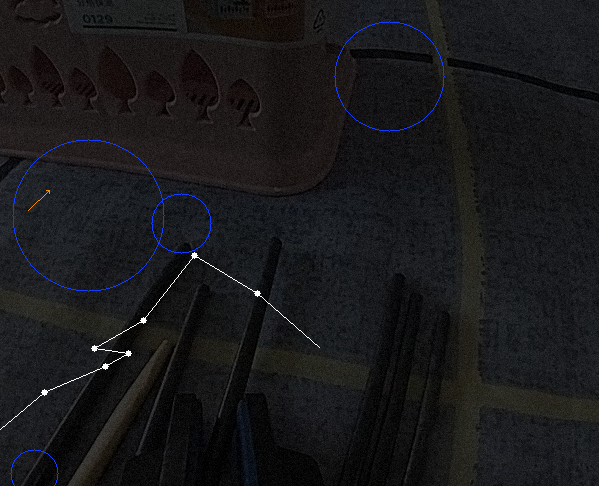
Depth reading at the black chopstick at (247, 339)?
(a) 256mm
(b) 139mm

(b) 139mm

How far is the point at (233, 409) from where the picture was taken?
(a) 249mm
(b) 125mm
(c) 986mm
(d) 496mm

(b) 125mm

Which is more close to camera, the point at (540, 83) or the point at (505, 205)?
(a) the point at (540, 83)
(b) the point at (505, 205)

(b) the point at (505, 205)

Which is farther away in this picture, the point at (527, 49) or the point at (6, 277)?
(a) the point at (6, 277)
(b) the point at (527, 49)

(b) the point at (527, 49)

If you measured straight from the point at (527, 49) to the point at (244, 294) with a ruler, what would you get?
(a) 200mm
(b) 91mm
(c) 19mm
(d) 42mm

(a) 200mm

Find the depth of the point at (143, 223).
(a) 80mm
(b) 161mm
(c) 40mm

(b) 161mm

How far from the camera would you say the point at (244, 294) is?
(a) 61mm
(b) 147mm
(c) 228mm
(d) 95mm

(b) 147mm

